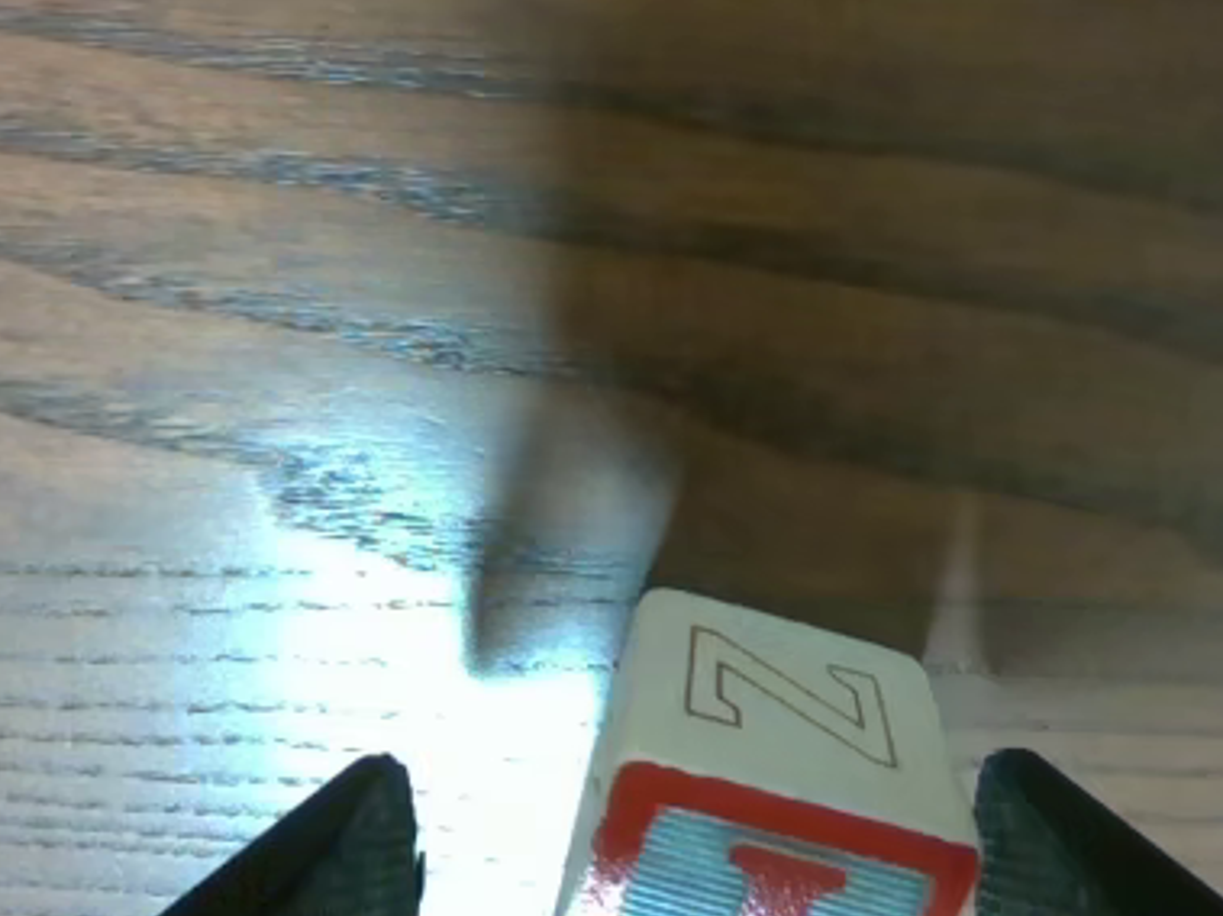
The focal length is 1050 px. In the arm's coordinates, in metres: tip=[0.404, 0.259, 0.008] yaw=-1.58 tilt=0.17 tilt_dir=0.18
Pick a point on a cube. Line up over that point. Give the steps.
Cube: pixel (772, 856)
Spot straight below the gripper: (678, 834)
Error right in the image ≈ 0.008 m
Error up in the image ≈ 0.008 m (as if seen from straight overhead; perspective puts the point's pixel below the landing spot)
Image right, in the arm's axes = (cos(yaw), sin(yaw)) = (cos(-1.58), sin(-1.58)) = (-0.009, -1.000)
Image up, in the arm's axes = (-sin(yaw), cos(yaw)) = (1.000, -0.009)
Move = error right * image right + error up * image up = 0.008 * (-0.009, -1.000) + 0.008 * (1.000, -0.009) = (0.008, -0.008) m
New position = tip + move = (0.404, 0.259) + (0.008, -0.008) = (0.412, 0.251) m
Length of the move = sqrt(0.008^2 + (-0.008)^2) = 0.011 m
Already lined up (within 0.02 m)? 0.011 < 0.02, so yes
